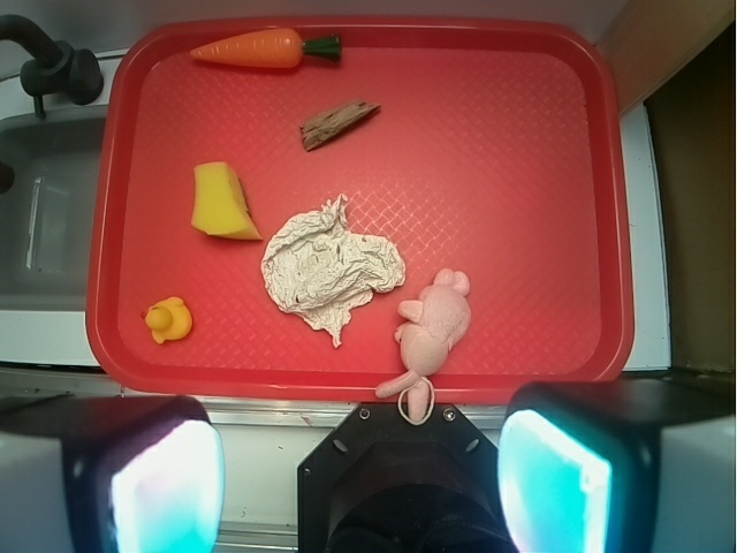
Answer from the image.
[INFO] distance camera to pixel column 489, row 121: 12 inches
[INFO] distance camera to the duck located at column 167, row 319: 11 inches
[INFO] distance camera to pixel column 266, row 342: 12 inches
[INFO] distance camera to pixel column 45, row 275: 12 inches
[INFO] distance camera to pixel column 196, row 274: 12 inches
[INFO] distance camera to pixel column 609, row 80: 12 inches
